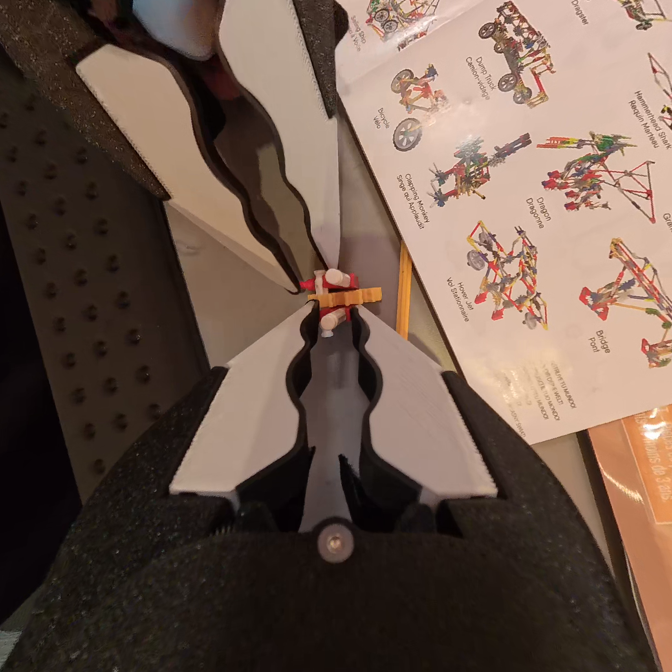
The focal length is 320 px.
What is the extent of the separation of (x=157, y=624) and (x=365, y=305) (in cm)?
14.2

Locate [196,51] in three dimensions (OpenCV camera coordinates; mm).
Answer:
(-51, -104, 117)

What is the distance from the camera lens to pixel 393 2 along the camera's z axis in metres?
0.151

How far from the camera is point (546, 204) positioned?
0.135m

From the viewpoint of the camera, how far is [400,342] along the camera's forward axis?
0.352 ft

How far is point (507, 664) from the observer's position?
0.039 metres

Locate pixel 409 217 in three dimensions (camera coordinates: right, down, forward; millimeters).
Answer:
(35, -56, 149)

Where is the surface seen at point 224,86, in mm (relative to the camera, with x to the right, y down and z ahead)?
(-49, -110, 141)

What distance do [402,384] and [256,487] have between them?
46 mm

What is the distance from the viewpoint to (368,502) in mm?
166

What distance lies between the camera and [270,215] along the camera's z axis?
180mm

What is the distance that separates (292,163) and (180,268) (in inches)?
4.32

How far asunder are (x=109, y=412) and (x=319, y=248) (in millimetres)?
152

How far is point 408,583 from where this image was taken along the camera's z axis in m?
0.046

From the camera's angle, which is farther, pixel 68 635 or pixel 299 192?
pixel 299 192

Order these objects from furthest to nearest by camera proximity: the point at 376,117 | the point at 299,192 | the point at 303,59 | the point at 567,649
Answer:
the point at 376,117 > the point at 299,192 > the point at 303,59 > the point at 567,649

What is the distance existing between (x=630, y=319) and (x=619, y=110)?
0.279 feet

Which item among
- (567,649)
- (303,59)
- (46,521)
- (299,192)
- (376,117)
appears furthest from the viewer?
(46,521)

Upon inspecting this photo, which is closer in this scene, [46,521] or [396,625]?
[396,625]

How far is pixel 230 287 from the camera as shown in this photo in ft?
0.608

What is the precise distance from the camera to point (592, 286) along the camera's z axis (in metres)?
0.130

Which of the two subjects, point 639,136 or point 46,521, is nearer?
point 639,136

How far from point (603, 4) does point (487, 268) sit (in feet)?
0.382
